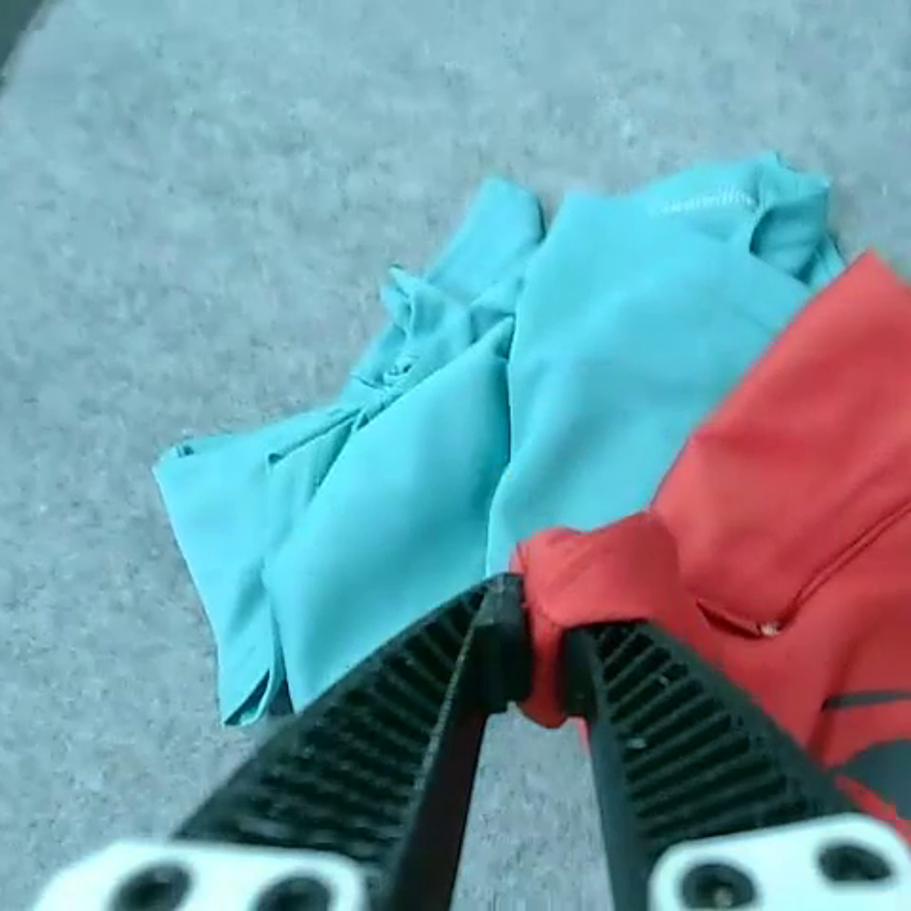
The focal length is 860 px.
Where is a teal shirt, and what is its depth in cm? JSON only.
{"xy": [526, 397], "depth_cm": 27.5}
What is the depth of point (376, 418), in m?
0.28
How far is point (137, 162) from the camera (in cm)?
37.5
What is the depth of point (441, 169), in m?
0.34
